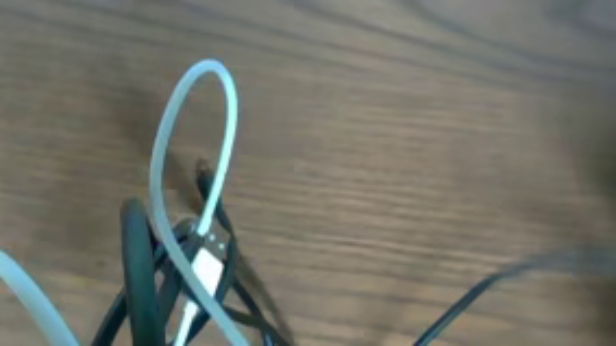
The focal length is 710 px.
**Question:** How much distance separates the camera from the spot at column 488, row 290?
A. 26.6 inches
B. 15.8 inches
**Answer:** B

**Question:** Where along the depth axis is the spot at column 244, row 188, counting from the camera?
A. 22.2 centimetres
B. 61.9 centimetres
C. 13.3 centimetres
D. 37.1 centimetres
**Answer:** D

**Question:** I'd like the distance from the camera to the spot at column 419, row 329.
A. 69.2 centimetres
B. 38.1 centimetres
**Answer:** B

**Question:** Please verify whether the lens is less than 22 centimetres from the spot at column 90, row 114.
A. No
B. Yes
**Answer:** A

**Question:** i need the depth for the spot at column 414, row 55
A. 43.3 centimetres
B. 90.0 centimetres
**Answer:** A

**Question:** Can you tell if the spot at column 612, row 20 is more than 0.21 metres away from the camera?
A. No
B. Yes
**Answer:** B

